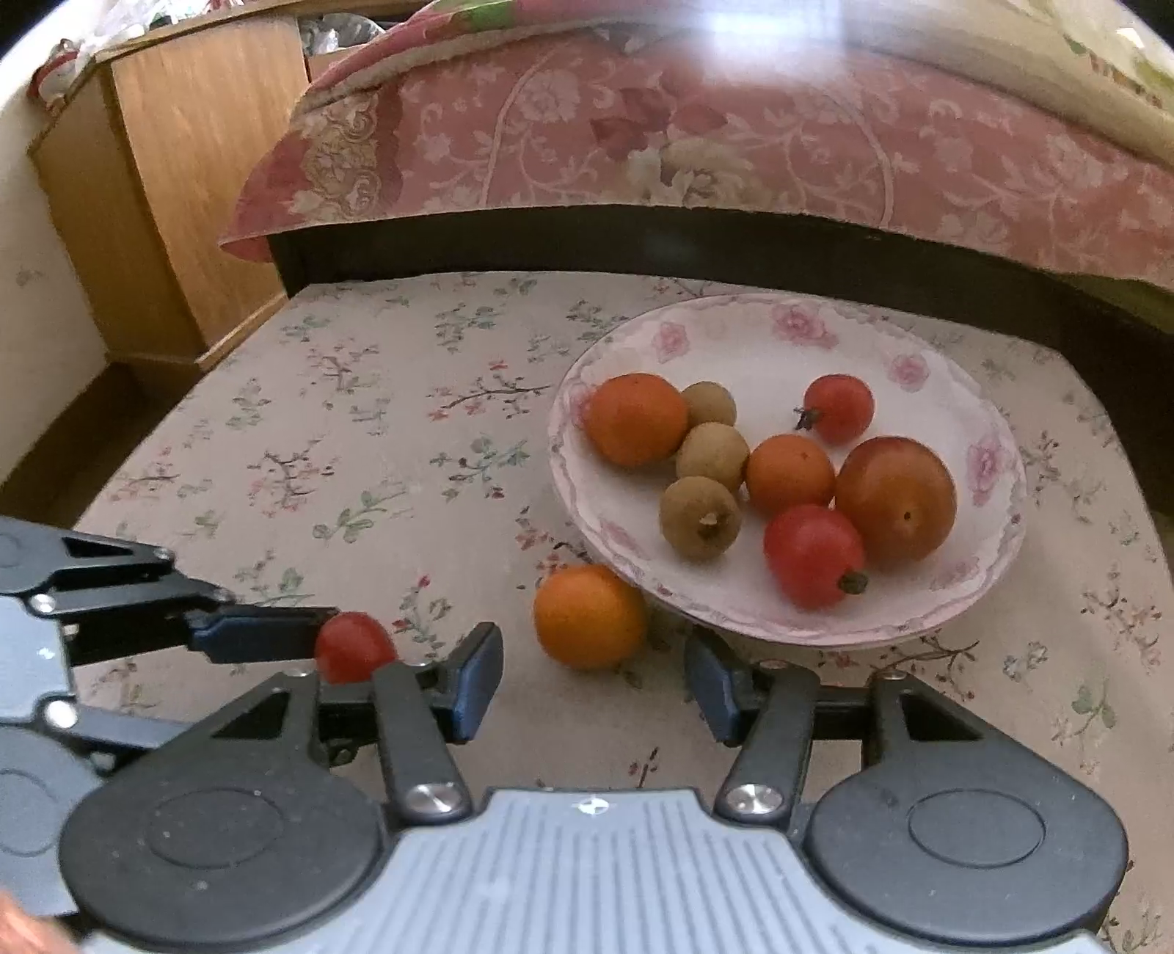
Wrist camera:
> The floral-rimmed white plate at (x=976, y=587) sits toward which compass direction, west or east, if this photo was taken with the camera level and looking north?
east
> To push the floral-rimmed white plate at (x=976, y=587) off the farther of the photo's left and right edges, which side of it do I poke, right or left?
right
